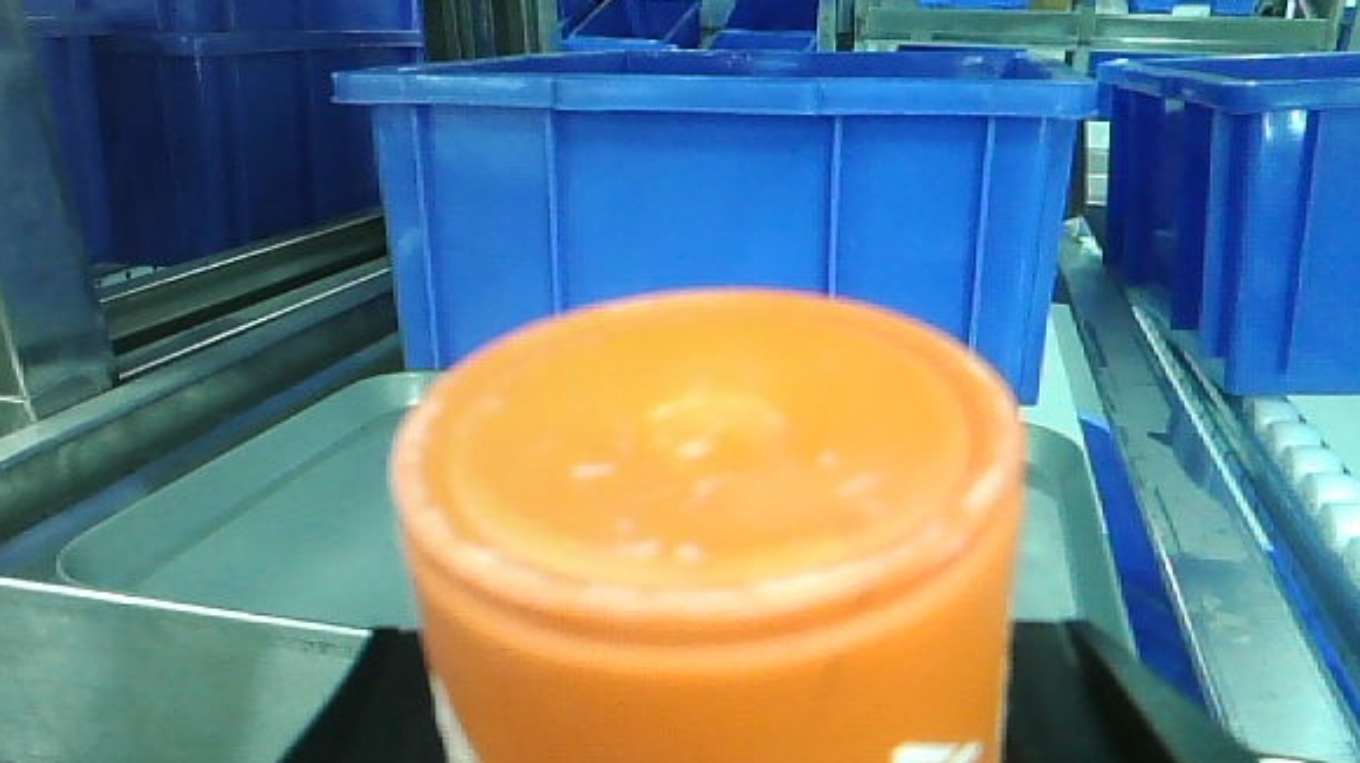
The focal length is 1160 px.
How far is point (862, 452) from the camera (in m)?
0.081
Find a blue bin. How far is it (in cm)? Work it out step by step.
Location: (717, 190)
Edges: (383, 190), (1058, 229)
Span in pixels = √((1058 - 383)² + (229 - 190)²) = 676 px
Real span ≈ 32.6 cm
Distance from the camera = focal length · real span / span in pixels = 1160 · 32.6 / 676 = 55.9 cm
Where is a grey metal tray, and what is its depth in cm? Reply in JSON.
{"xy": [228, 530], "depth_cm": 46.3}
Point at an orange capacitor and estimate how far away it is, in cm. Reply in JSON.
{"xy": [705, 567], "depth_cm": 7.1}
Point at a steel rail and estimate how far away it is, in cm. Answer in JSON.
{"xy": [158, 682], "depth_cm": 36.8}
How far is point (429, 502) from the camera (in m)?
0.078
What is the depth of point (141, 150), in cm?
88.1
